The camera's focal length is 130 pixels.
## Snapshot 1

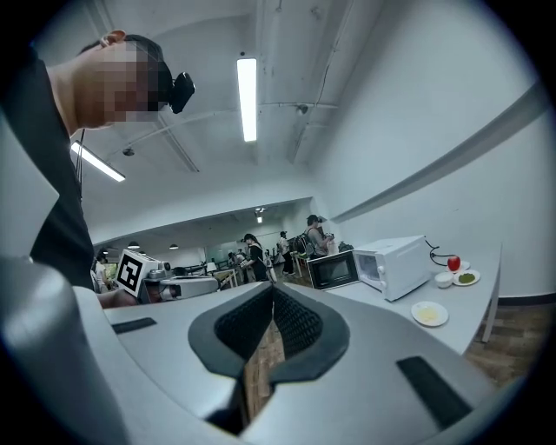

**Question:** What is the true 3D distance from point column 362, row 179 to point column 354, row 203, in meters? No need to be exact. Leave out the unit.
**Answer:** 0.5

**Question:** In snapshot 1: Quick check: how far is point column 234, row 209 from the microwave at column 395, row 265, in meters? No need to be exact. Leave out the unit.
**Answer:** 3.1

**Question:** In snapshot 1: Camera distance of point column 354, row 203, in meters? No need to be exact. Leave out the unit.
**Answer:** 2.1

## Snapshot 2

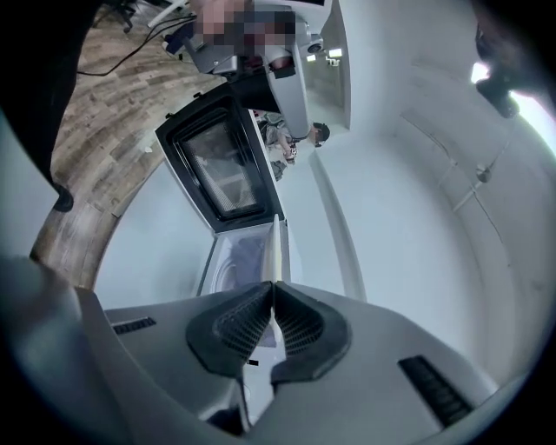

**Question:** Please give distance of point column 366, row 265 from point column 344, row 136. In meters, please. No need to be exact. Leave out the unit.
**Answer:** 2.2

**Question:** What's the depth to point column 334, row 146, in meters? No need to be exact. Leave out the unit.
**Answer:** 2.1

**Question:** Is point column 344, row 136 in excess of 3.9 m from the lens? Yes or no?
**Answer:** no

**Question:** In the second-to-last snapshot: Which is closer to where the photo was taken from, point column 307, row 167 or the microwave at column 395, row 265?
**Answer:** microwave at column 395, row 265

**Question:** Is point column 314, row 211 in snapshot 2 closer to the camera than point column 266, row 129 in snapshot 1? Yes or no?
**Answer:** yes

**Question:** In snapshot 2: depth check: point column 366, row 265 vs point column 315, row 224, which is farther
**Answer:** point column 315, row 224

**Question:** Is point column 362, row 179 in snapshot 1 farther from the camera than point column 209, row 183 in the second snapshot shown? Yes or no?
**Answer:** yes

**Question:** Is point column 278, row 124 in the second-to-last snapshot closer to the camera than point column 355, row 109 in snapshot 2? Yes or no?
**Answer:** no

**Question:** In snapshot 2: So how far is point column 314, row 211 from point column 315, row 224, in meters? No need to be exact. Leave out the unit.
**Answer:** 0.2

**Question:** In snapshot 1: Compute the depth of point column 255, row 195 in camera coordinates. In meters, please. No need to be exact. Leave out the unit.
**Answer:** 3.2

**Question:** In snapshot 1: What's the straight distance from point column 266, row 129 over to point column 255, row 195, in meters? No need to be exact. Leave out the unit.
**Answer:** 1.5

